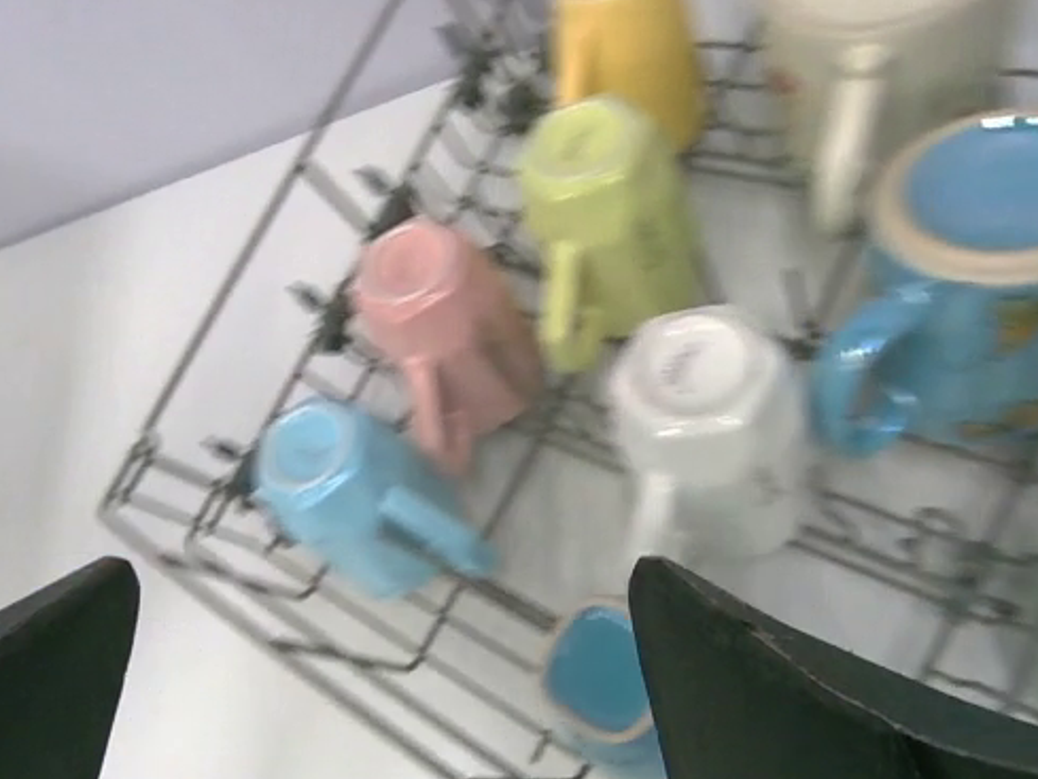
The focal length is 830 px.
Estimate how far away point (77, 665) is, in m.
0.120
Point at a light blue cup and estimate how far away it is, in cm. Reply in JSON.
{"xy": [962, 353], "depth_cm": 31.4}
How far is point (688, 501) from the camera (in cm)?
33.5
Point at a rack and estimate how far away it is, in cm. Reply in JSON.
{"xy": [928, 557], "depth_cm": 38.8}
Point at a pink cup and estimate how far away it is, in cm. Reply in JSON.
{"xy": [434, 300], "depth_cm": 40.5}
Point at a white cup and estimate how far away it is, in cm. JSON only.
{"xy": [886, 37], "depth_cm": 34.1}
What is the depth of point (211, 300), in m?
0.710
